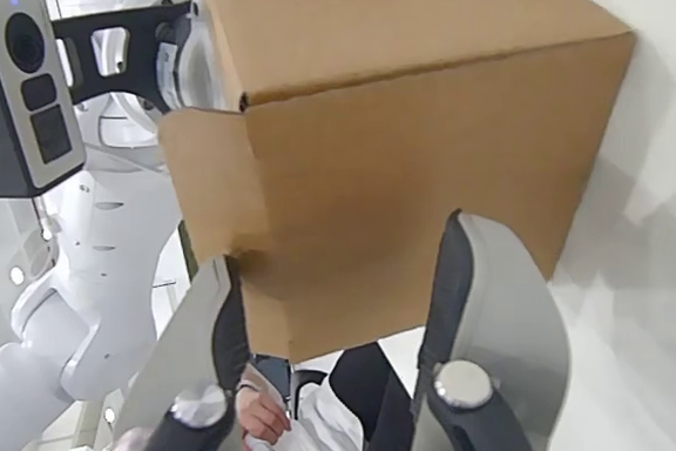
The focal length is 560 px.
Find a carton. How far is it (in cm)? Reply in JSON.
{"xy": [424, 53], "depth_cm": 10.5}
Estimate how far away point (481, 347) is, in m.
0.093
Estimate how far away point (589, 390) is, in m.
0.158
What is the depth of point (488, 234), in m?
0.105
